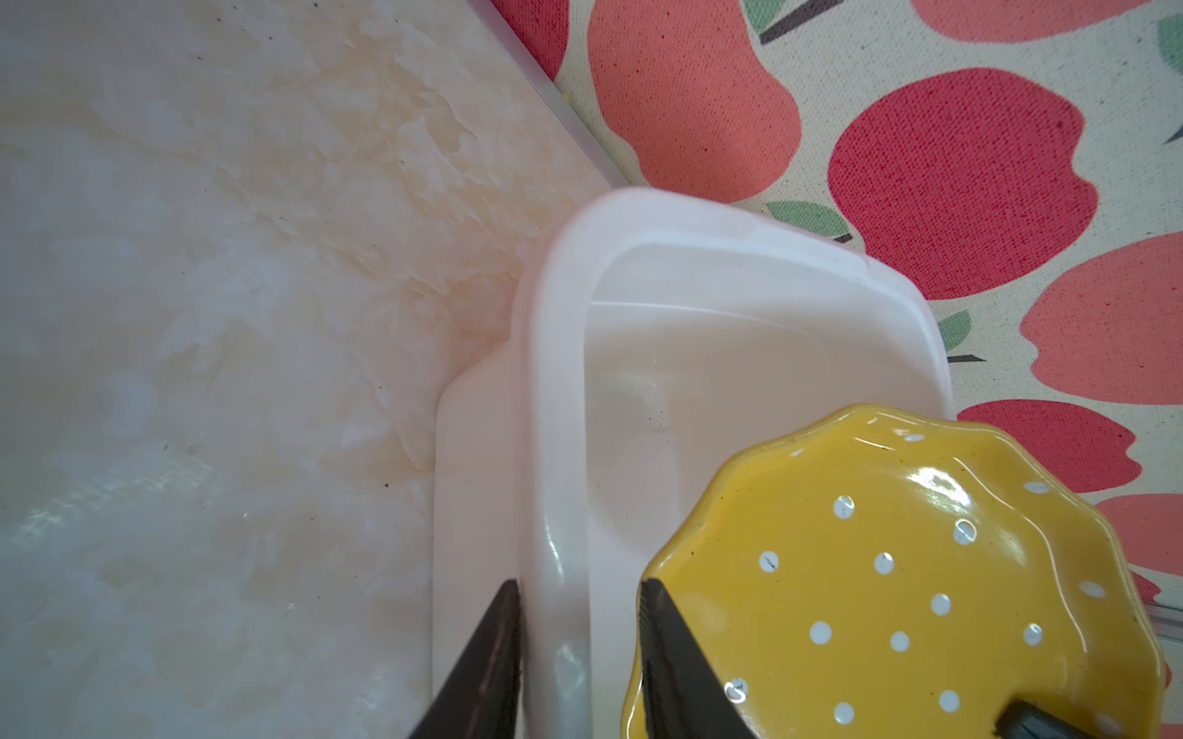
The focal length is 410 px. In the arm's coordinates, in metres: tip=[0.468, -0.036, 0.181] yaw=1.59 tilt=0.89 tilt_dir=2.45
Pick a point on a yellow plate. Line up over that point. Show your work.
Yellow plate: at (889, 576)
Spot straight below the gripper: (390, 502)
Gap right in the image ~ 0.121 m
Gap up in the image ~ -0.013 m
Image right, in the arm's axes = (cos(yaw), sin(yaw)) = (cos(1.59), sin(1.59)) = (-0.019, 1.000)
Image up, in the arm's axes = (-sin(yaw), cos(yaw)) = (-1.000, -0.019)
Move = gap right * image right + gap up * image up = 0.121 * (-0.019, 1.000) + (-0.013) * (-1.000, -0.019) = (0.011, 0.121) m
New position = tip + move = (0.468, -0.036) + (0.011, 0.121) = (0.479, 0.085) m
Distance to move = sqrt(0.011**2 + 0.121**2) = 0.121 m
Lined up before the move (within 0.02 m)? 0.121 >= 0.02, so no
